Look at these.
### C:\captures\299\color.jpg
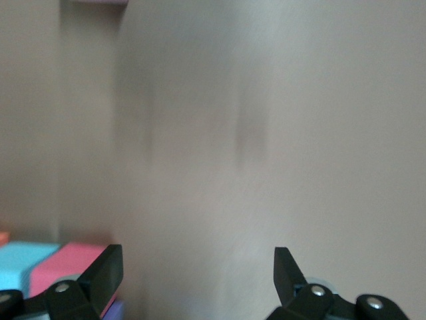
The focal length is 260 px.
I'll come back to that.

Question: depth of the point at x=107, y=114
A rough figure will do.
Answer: 11 inches

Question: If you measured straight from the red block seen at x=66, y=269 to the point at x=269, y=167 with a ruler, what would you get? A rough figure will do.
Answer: 9 inches

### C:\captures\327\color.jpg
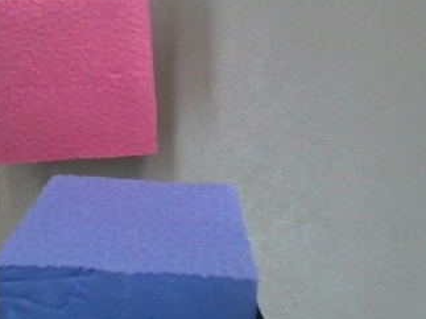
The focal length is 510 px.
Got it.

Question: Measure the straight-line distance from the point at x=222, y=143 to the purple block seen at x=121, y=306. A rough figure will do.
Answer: 5 inches

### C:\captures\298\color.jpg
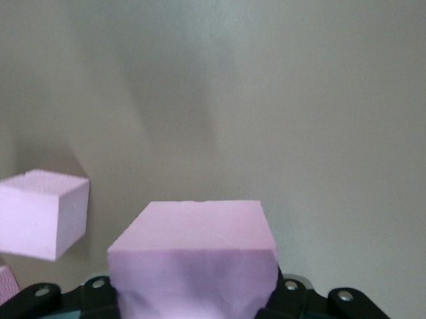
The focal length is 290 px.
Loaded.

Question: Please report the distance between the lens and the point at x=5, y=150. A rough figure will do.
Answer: 12 inches

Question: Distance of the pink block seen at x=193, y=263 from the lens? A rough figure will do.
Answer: 4 inches

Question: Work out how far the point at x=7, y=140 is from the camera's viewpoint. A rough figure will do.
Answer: 12 inches

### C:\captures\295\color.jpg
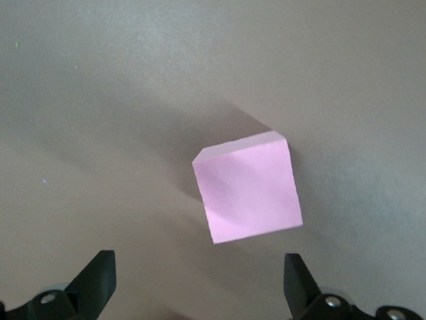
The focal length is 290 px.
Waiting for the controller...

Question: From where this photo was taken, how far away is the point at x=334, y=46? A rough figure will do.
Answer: 9 inches

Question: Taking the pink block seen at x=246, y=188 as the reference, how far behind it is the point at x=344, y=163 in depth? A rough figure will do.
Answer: 2 inches

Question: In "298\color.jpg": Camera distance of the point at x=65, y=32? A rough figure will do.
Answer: 11 inches

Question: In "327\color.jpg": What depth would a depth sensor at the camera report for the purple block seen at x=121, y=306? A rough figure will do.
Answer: 5 inches

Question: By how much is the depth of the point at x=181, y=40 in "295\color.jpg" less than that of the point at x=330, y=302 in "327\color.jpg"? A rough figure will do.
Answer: 2 inches

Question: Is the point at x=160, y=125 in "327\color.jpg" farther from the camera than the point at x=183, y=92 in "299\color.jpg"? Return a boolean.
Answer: False

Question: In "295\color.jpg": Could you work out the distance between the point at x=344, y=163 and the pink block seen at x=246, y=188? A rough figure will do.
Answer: 4 inches

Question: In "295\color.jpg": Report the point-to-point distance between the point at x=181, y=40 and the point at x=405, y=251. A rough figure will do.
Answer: 11 inches

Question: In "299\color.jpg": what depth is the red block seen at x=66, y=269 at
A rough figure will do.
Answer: 10 inches

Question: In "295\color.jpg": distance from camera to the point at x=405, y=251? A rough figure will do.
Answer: 10 inches

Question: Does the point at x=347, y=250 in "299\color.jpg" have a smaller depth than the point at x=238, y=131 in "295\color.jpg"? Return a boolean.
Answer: False

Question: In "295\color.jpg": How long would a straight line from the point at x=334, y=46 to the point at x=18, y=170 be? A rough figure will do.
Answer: 11 inches

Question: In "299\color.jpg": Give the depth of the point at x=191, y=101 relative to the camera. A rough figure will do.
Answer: 11 inches

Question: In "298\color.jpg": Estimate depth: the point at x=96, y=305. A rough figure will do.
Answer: 4 inches

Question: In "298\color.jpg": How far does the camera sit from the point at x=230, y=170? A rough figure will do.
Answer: 12 inches

